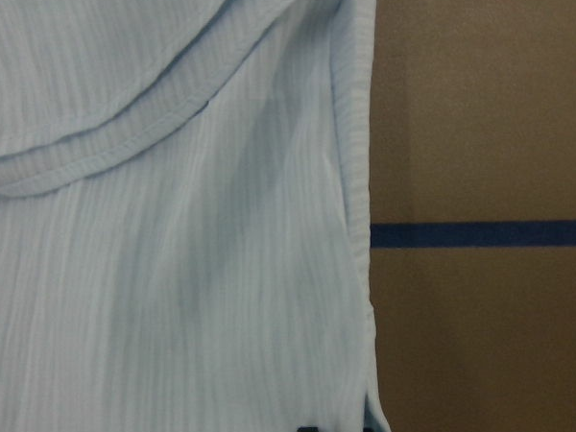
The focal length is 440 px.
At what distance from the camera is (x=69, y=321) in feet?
0.614

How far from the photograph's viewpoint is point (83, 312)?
0.185m

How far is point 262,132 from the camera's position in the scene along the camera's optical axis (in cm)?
18.4

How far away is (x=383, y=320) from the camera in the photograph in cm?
17.3

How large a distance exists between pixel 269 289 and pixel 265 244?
0.018m

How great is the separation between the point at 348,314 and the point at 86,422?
0.373ft

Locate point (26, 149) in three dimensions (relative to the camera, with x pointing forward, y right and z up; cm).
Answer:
(20.2, -11.8, 3.0)

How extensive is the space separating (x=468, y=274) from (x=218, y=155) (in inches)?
4.33

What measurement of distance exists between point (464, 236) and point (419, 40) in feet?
0.273

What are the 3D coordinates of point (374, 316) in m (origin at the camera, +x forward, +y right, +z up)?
(0.174, 0.034, -0.039)

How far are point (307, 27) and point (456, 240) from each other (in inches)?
4.20

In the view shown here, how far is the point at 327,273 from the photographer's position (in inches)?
6.51

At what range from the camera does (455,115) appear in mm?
178

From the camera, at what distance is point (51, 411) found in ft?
0.603

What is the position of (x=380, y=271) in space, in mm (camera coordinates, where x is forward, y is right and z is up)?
(175, 37, -22)

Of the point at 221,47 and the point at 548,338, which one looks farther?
the point at 221,47

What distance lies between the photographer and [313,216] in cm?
17.0

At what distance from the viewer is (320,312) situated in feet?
0.542

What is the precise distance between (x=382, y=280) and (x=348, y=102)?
0.235ft

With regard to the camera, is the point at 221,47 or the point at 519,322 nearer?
the point at 519,322
